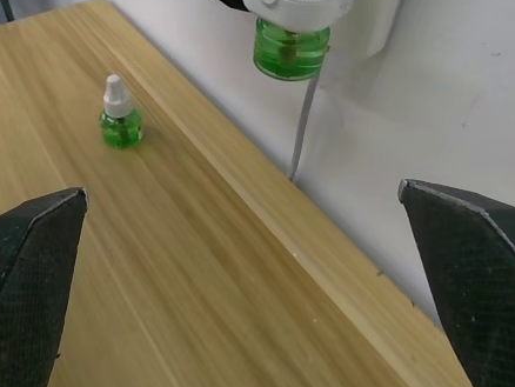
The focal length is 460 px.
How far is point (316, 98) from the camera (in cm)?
39.4
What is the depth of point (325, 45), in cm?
29.5
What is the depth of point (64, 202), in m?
0.09
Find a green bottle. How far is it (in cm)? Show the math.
Location: (289, 55)
Opposite edges: (255, 47), (325, 56)
Size in the image = √((325 - 255)² + (56 - 47)²) = 71 px
Real size ≈ 4.6 cm
Distance from the camera = focal length · real size / size in the image = 460 · 4.6 / 71 = 29.8 cm
